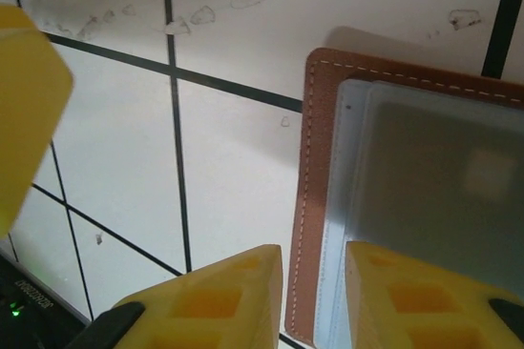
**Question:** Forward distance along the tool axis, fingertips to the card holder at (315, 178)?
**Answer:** 23 mm

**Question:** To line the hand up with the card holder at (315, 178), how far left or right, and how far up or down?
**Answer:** 1 mm to the right / 9 mm up

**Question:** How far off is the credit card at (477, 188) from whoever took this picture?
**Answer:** 82 mm

